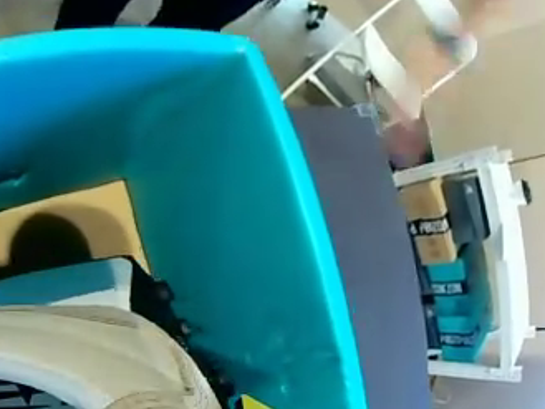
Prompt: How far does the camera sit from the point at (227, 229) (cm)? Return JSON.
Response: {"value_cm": 12.8}

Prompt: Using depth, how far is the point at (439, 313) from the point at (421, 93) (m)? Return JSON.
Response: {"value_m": 0.965}

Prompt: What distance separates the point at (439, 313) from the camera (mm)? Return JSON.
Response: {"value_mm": 1222}

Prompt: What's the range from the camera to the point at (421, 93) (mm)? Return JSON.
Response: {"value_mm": 1476}

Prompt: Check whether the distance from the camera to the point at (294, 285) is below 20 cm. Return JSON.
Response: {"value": true}

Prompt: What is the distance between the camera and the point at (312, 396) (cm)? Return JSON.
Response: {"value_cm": 11.0}

